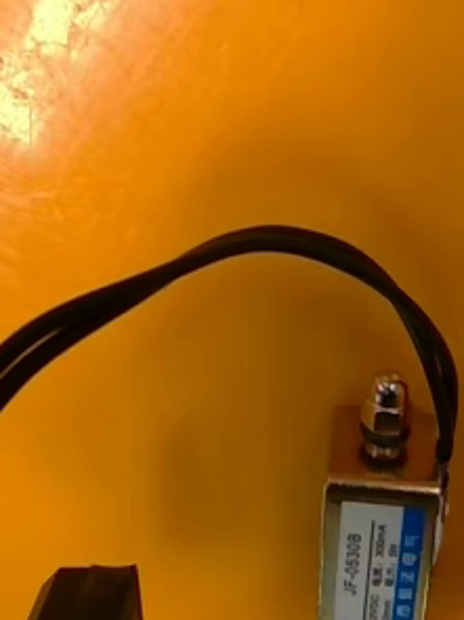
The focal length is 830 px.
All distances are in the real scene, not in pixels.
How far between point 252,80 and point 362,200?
0.018 meters

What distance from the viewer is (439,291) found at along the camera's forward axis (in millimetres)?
97

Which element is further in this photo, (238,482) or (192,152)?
(238,482)

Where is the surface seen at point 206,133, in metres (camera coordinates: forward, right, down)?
(0.093, -0.003, -0.020)

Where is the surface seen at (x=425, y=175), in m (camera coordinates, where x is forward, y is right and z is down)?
(0.091, 0.022, -0.015)

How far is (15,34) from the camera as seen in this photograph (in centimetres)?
9.1

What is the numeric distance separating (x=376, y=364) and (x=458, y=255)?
0.059 feet

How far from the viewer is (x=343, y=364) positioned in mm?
104

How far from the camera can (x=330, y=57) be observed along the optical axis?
8.6 centimetres

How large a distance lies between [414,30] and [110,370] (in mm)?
58

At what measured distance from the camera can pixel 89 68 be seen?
3.59 inches

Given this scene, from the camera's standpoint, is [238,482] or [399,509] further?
[238,482]

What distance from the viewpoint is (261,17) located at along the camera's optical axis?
8.5cm

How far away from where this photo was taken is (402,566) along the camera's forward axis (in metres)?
0.100

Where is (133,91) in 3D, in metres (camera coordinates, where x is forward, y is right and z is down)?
(0.092, -0.011, -0.024)

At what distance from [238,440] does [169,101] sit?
4.6cm

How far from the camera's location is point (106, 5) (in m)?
0.087

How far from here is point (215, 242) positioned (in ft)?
0.318
